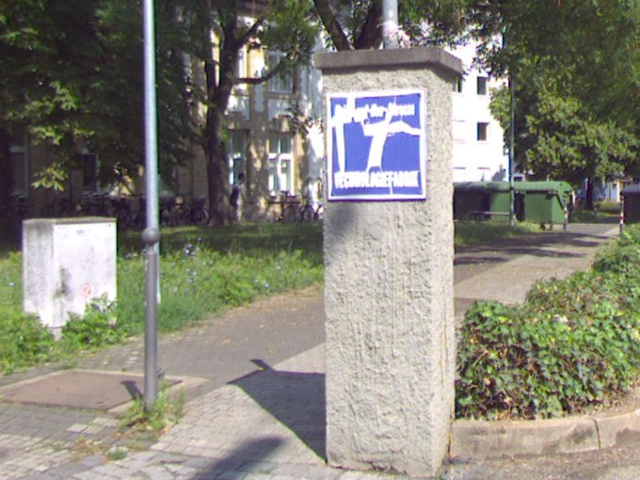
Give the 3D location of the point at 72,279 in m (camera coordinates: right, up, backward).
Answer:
(-2.00, -0.30, -7.75)

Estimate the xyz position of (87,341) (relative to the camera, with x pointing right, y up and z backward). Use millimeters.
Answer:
(-1847, -771, -7638)

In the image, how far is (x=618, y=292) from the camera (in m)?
6.26

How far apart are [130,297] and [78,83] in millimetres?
7022

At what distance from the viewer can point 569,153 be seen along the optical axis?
43.9 meters

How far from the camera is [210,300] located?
952 cm

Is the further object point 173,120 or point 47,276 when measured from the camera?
point 173,120

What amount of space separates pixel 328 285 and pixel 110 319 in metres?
4.07

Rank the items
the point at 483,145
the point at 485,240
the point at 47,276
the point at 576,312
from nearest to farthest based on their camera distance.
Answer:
the point at 576,312
the point at 47,276
the point at 485,240
the point at 483,145

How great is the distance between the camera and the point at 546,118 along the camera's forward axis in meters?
44.7

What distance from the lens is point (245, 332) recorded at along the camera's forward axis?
7956mm

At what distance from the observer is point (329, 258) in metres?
4.58

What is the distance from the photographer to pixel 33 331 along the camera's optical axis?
734 centimetres

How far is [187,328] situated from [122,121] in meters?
7.60

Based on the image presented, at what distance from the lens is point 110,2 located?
1259 centimetres

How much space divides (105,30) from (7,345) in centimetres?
739

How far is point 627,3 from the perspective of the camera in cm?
1335

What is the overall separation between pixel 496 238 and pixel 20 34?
10.2 meters

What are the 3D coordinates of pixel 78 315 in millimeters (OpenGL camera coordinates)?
(-1952, -584, -7770)

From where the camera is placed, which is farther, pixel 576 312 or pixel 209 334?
pixel 209 334

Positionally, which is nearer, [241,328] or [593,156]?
[241,328]

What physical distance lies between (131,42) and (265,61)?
62.4 feet

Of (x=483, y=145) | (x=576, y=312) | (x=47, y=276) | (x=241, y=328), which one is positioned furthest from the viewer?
(x=483, y=145)
